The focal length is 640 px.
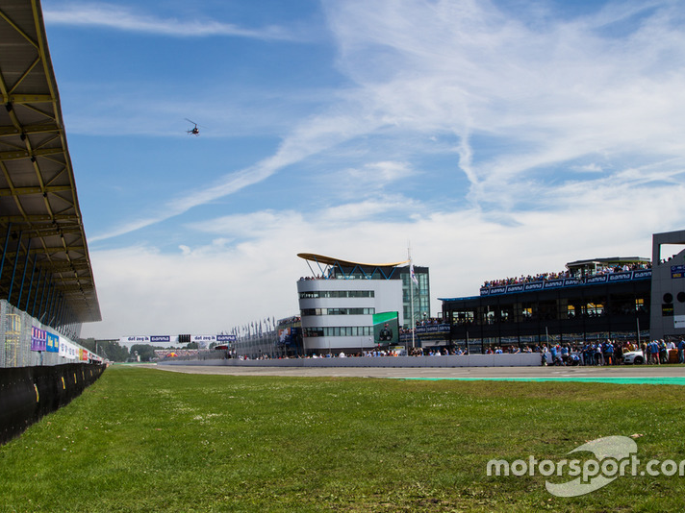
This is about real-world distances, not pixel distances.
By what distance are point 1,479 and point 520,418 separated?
29.2ft

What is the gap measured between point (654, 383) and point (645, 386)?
8.84ft

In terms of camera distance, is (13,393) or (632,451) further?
(13,393)

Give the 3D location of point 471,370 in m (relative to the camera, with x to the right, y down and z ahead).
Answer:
(8.58, 7.57, 42.40)

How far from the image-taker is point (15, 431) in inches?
506

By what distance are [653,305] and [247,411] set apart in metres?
52.9

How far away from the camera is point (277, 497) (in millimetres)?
7239

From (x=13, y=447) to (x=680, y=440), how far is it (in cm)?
1100

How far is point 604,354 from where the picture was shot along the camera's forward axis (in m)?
43.6

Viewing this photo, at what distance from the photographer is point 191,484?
8141 mm

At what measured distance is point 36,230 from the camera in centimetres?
3463

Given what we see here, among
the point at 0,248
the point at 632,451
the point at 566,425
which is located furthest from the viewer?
the point at 0,248

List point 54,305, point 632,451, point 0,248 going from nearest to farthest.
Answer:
point 632,451
point 0,248
point 54,305

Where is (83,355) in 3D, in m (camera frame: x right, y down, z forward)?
(-29.23, 11.22, 71.27)

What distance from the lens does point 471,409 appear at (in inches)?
570

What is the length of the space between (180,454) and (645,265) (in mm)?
75603

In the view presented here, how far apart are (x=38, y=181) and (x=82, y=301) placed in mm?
53447

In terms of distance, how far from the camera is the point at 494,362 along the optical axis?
4980 cm

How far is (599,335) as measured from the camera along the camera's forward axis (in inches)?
2867

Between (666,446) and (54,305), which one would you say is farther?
(54,305)

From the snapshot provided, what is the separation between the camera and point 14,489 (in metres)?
8.13

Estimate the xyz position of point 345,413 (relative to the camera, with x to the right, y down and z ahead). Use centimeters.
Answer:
(8, 388, 1569)

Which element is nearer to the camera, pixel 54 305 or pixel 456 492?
pixel 456 492
